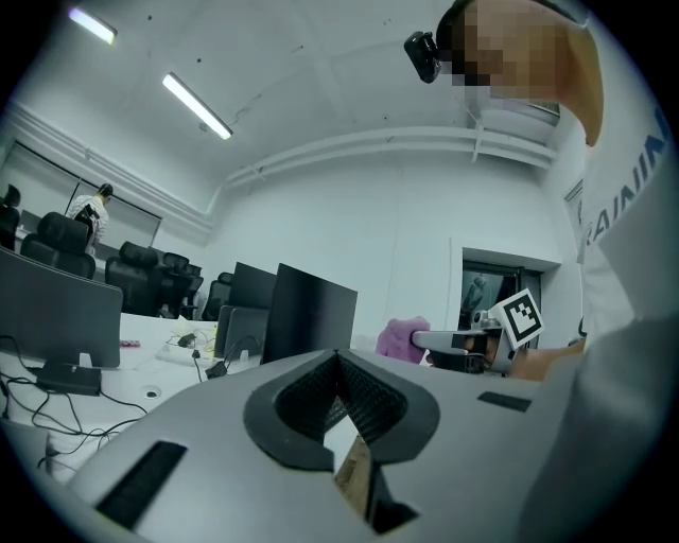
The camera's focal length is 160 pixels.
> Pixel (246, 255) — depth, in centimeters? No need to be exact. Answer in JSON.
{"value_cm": 231}
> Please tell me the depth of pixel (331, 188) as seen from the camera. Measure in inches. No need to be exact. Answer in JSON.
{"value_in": 79}
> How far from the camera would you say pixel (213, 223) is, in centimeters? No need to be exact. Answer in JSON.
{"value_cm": 287}
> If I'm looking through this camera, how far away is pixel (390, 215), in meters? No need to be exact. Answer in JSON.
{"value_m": 1.60}
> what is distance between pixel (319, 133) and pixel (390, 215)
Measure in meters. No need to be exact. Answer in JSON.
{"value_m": 1.76}
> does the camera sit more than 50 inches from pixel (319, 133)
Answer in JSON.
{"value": true}
